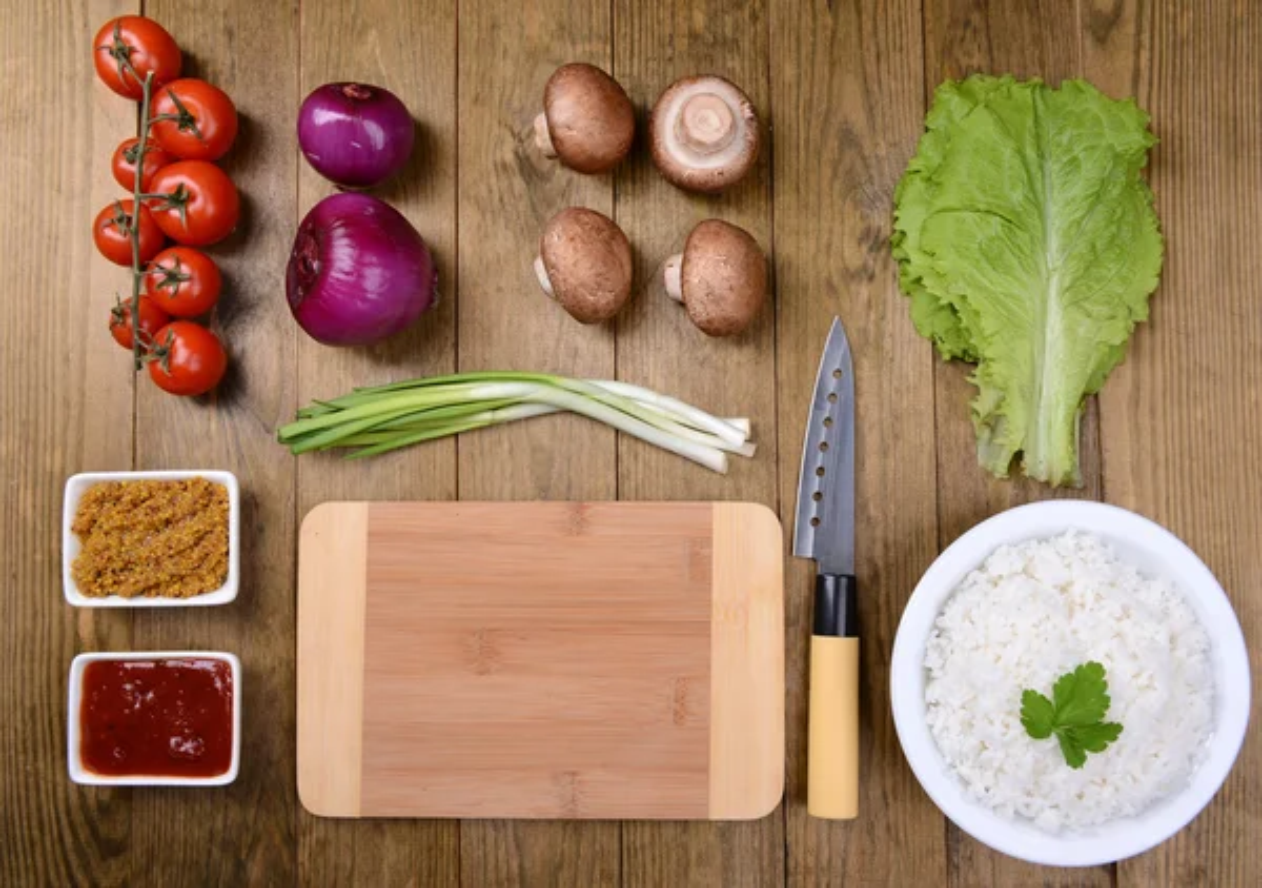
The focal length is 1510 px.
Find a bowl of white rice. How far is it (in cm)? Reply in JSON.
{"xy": [1046, 636], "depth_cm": 73.1}
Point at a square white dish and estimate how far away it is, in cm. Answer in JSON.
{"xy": [158, 600], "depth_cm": 79.0}
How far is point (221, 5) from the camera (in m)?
0.842
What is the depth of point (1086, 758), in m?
0.723
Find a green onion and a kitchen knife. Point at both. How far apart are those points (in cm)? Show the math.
Green onion: pixel (510, 402), depth: about 81.9 cm
Kitchen knife: pixel (831, 583), depth: about 78.5 cm
Difference across the image: about 19.5 cm
Depth difference = 81.9 - 78.5 = 3.4 cm
Straight-line distance = sqrt(difference across the image^2 + depth difference^2) = sqrt(19.5^2 + 3.4^2) = 19.8 cm
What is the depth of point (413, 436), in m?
0.819
